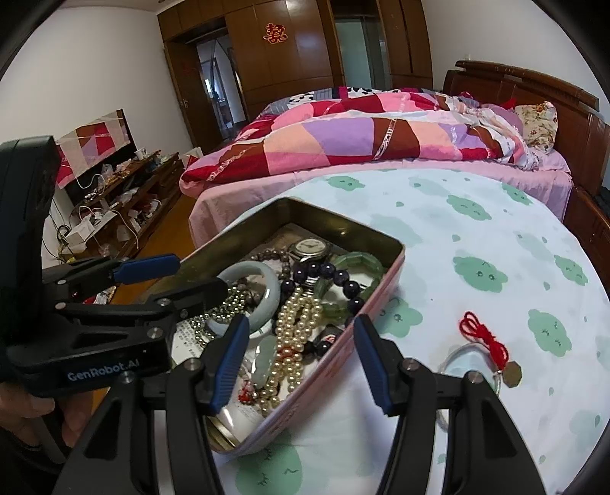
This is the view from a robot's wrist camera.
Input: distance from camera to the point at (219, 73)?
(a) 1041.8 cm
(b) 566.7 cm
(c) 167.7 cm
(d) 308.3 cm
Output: d
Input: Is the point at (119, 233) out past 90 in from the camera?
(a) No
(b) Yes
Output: a
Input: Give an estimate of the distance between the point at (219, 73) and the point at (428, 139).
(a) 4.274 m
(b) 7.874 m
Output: a
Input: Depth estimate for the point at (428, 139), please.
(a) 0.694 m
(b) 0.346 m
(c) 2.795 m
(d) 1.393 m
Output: a
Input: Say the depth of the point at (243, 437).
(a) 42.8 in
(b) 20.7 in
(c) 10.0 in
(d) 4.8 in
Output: d
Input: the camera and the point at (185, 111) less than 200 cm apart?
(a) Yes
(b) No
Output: b
